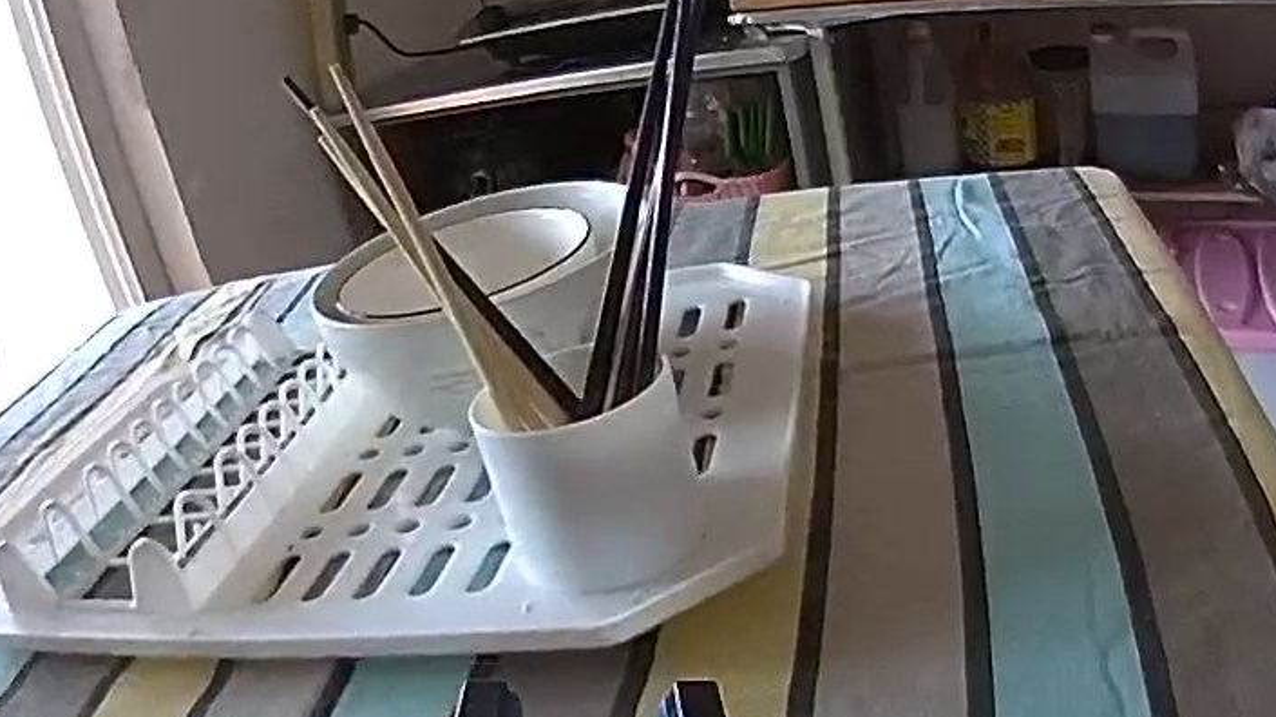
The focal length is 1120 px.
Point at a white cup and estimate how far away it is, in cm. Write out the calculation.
Position in the image: (601, 493)
Edge pixels: (496, 497), (695, 473)
Size in the image = sqrt((695 - 496)^2 + (497 - 473)^2) = 200 px
Real size ≈ 6.3 cm
Distance = focal length * real size / size in the image = 1120 * 6.3 / 200 = 35.3 cm
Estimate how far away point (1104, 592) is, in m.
0.311
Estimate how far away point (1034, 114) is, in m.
1.451
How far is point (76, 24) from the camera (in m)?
1.270
